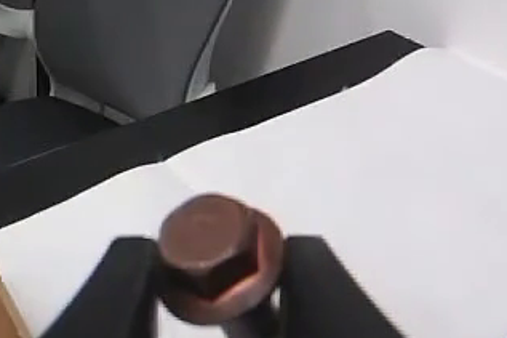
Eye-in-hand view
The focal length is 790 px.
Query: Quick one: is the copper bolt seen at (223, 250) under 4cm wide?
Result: yes
